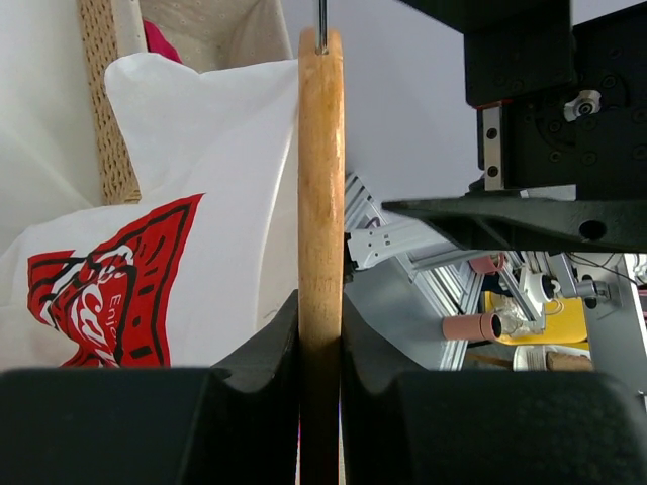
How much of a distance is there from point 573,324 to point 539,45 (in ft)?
7.32

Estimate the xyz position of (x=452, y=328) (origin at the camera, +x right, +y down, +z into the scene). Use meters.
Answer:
(0.334, 0.217, 1.031)

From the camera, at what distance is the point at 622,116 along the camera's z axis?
0.17m

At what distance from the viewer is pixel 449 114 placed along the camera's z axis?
0.77m

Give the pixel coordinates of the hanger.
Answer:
[320, 153]

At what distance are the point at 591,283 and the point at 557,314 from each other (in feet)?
4.39

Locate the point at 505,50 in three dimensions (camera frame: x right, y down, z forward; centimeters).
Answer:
(8.9, -9.6, 19.1)

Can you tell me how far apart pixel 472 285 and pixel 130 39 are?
1102mm

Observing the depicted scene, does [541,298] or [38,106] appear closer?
[38,106]

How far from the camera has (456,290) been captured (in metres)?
1.15

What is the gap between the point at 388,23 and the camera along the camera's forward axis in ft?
2.31

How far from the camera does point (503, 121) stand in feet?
0.67

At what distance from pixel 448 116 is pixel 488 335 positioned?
538 millimetres

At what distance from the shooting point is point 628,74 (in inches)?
6.75

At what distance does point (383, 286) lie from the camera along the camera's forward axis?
926 millimetres

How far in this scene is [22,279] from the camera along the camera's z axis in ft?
1.40

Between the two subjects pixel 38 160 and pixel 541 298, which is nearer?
pixel 38 160

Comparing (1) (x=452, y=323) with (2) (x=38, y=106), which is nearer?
(2) (x=38, y=106)
